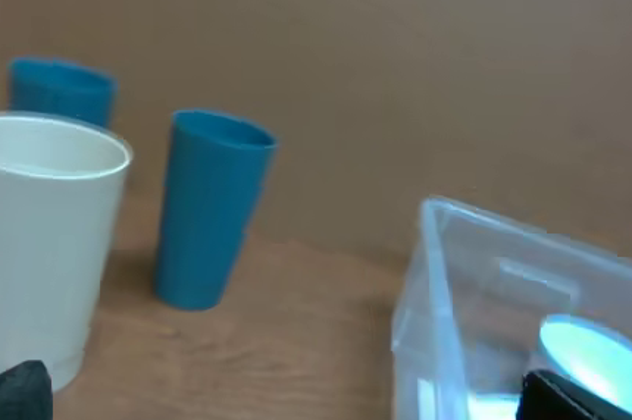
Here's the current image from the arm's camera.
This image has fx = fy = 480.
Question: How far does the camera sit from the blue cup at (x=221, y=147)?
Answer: about 364 mm

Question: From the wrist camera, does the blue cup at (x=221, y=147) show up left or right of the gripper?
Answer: left

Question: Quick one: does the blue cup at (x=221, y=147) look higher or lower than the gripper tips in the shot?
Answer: higher

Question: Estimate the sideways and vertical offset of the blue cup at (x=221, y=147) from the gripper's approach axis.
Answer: 53 mm to the left, 41 mm down

